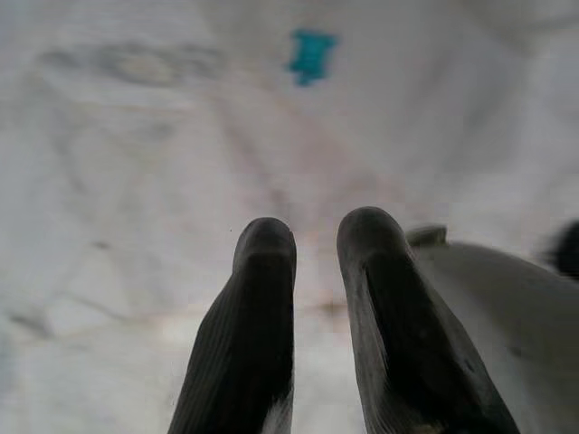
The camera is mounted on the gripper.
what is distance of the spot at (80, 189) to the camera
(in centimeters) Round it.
71
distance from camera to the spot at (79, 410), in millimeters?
742
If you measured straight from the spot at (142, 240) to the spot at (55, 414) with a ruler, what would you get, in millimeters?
419
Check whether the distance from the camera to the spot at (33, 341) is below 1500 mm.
Yes
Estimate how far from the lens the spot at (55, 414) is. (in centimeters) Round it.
75
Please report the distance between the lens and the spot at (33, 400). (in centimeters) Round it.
76
